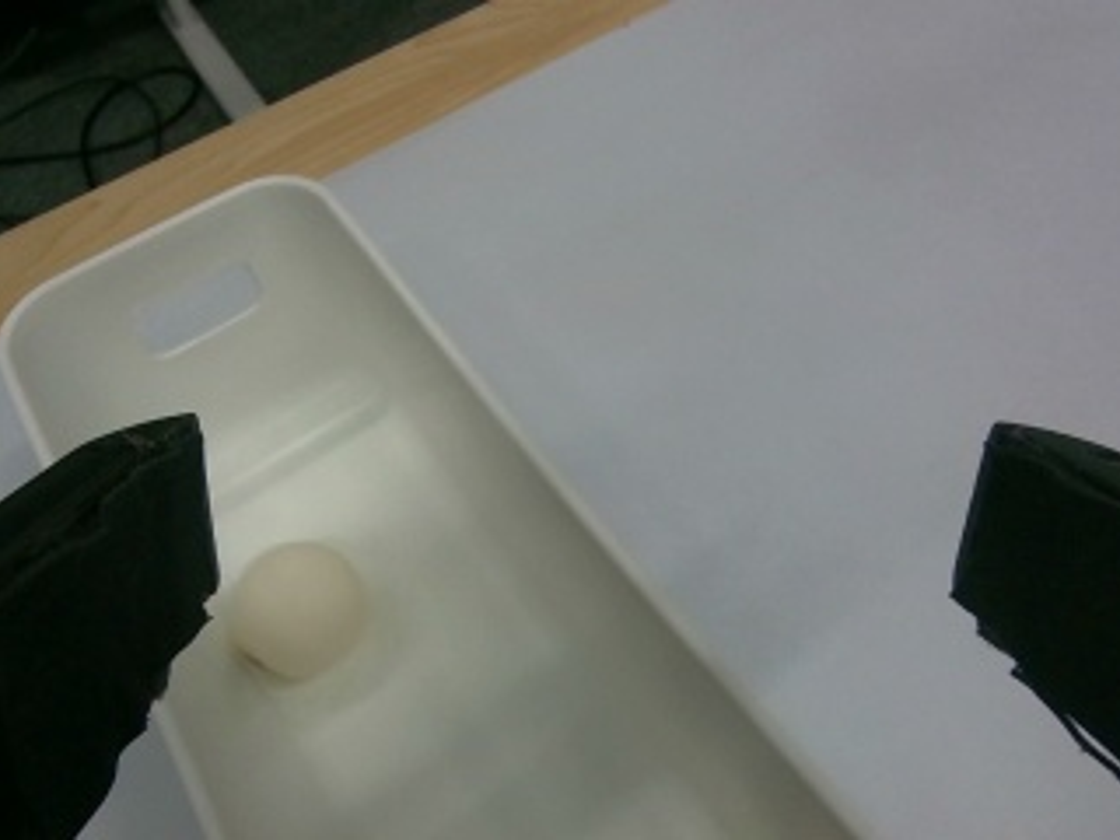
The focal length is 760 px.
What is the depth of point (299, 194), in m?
0.224
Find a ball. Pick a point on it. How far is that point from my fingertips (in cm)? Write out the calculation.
Where the fingertips would meet: pixel (579, 471), depth ≈ 11.4 cm
Ball: pixel (295, 610), depth ≈ 24.5 cm
Ahead = object depth - fingertip depth = 24.5 - 11.4 = 13.1 cm
Right of the fingertips ≈ -8.0 cm
Down from the fingertips ≈ 5.4 cm
Distance = √(ahead² + right² + down²) = √(13.1² + (-8.0)² + 5.4²) = 16.3 cm
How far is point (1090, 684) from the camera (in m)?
0.070
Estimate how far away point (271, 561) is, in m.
0.254
